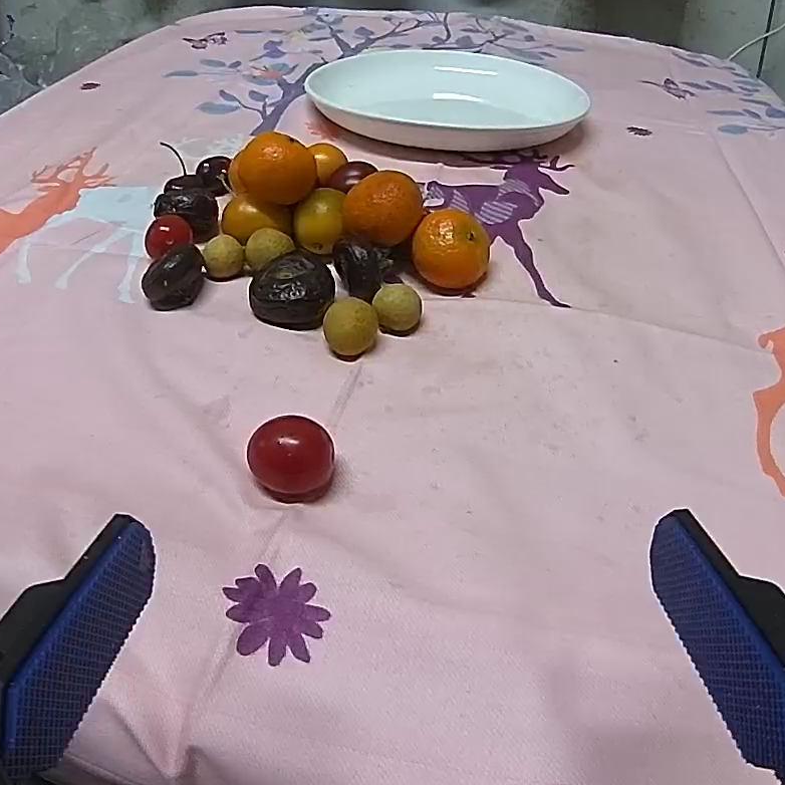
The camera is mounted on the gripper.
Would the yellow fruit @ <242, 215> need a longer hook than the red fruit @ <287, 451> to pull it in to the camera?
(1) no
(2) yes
2
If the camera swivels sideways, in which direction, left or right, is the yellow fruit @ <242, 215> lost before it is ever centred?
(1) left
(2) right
2
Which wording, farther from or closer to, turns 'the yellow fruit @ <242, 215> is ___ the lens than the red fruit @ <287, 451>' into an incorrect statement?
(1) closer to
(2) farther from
1
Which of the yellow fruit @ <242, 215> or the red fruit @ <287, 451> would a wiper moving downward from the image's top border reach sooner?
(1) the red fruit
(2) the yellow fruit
2
